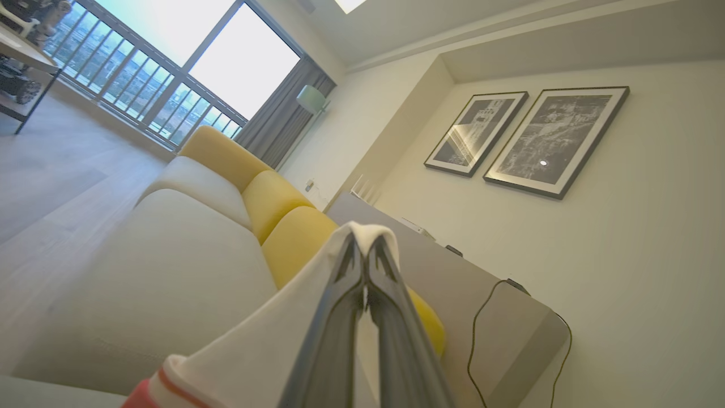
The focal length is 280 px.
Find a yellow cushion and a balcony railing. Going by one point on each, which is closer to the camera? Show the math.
Yellow cushion: pixel (270, 196), depth ≈ 197.5 cm
Balcony railing: pixel (116, 68), depth ≈ 284.6 cm
Depths: 197.5 < 284.6
Closer to the camera: yellow cushion
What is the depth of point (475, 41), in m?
1.908
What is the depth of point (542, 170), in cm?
131.8
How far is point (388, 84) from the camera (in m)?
2.540
